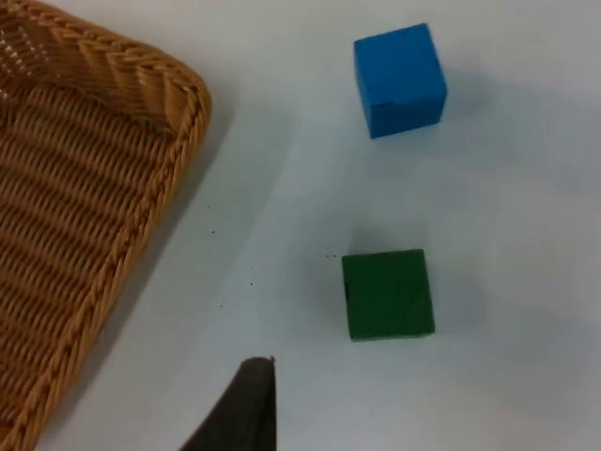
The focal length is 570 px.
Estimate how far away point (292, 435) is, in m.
0.37
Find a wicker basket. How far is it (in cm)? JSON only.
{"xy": [105, 116], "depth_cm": 42.3}
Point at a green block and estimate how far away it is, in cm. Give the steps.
Position in the image: (387, 287)
Edge pixels: (384, 253), (392, 336)
Span in pixels = sqrt((392 - 384)^2 + (336 - 253)^2) = 83 px
True span ≈ 4.8 cm
Distance from the camera = focal length * true span / span in pixels = 570 * 4.8 / 83 = 33.0 cm
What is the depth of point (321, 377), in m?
0.37
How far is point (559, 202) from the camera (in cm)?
38.0
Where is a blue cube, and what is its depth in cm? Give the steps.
Position in the image: (401, 84)
Edge pixels: (389, 32), (412, 129)
Span in pixels = sqrt((412 - 389)^2 + (129 - 32)^2) = 100 px
True span ≈ 6.6 cm
Distance from the camera = focal length * true span / span in pixels = 570 * 6.6 / 100 = 37.6 cm
